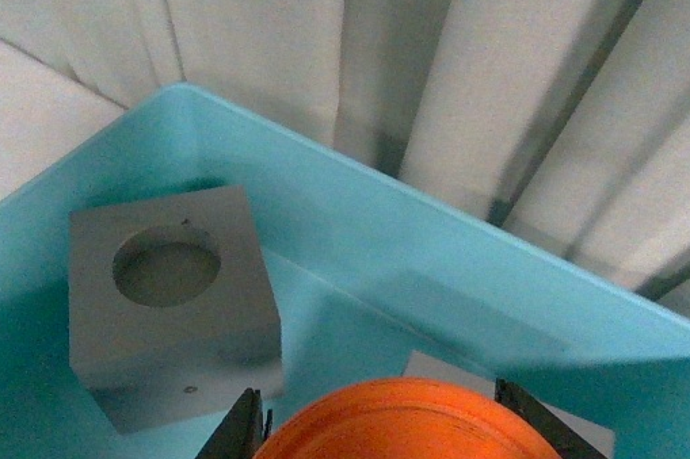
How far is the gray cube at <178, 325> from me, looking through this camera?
~0.238 metres
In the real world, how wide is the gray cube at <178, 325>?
~0.089 metres
